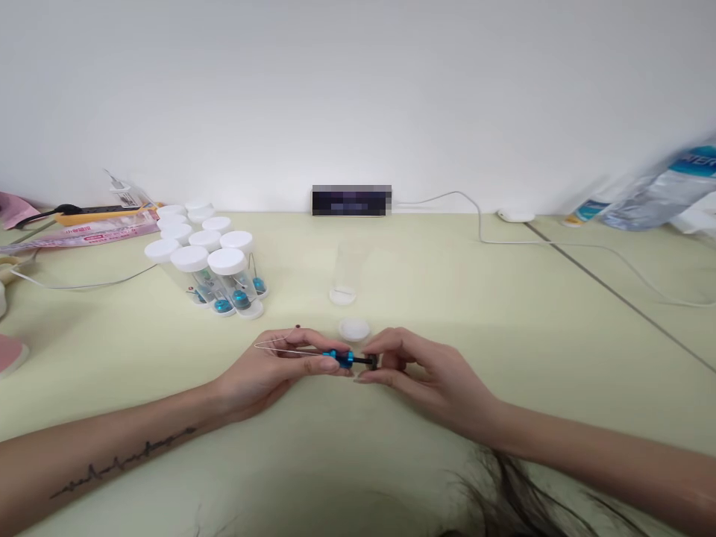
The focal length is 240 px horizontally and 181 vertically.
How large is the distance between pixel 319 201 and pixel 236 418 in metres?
0.44

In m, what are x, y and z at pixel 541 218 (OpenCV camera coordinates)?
(0.343, -0.130, 0.572)

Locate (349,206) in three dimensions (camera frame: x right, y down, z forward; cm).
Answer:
(-2.0, -16.1, 46.8)

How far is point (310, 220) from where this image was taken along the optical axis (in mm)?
437

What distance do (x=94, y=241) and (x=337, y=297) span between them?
47.9 cm

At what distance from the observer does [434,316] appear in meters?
0.35

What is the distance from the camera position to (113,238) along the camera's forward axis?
352 millimetres

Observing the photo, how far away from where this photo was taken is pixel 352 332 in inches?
11.19

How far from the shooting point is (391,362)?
0.771 feet

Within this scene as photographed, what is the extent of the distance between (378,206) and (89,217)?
0.61m

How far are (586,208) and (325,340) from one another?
562 millimetres

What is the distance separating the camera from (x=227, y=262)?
189 mm

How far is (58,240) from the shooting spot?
30.4 centimetres

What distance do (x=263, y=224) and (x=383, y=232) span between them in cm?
21.6

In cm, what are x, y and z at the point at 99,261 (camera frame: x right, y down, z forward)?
(-45.1, -1.7, 31.5)

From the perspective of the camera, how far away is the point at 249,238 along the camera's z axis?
220 mm

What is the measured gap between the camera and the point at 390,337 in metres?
0.21

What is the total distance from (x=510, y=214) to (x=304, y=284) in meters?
0.46
